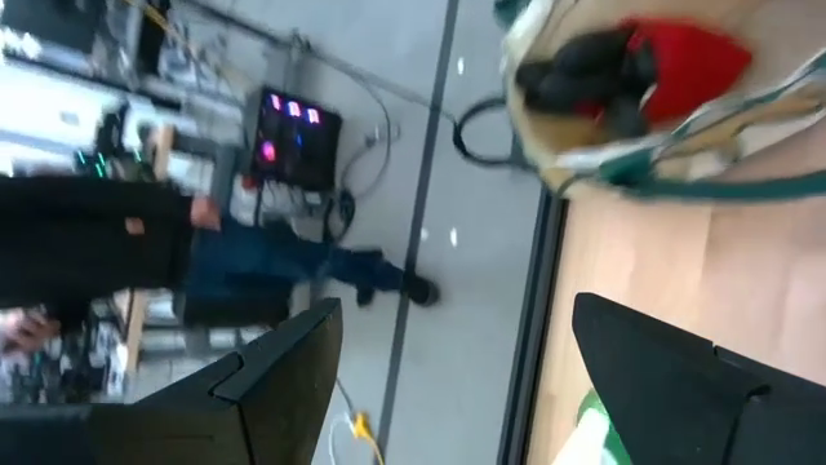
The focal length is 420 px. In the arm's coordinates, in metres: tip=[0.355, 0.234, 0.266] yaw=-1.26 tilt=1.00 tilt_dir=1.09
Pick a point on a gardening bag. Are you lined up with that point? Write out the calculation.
Gardening bag: at (664, 165)
Spot straight below the gripper: (723, 340)
Offset right in the image ≈ 0.015 m, after correcting for the viewing angle (in raw pixels, the point is left of the landing spot)
Offset up in the image ≈ 0.088 m
Image right, in the arm's axes = (cos(yaw), sin(yaw)) = (cos(-1.26), sin(-1.26)) = (0.306, -0.952)
Image up, in the arm's axes = (-sin(yaw), cos(yaw)) = (0.952, 0.306)
Move = offset right * image right + offset up * image up = 0.015 * (0.306, -0.952) + 0.088 * (0.952, 0.306) = (0.088, 0.013) m
New position = tip + move = (0.355, 0.234) + (0.088, 0.013) = (0.443, 0.247) m
Length of the move = sqrt(0.088^2 + 0.013^2) = 0.089 m
Lined up (within 0.02 m)? 0.089 >= 0.02, so no
